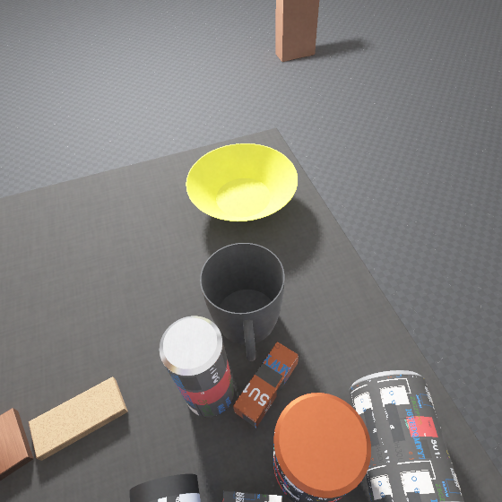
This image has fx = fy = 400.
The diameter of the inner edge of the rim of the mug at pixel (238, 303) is 0.086 m.
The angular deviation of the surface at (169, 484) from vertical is 69 deg.
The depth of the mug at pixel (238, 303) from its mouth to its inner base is 0.086 m.
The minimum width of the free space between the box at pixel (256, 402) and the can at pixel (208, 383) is 0.008 m.
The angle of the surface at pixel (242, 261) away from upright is 3 deg.
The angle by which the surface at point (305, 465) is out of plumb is 90 deg.
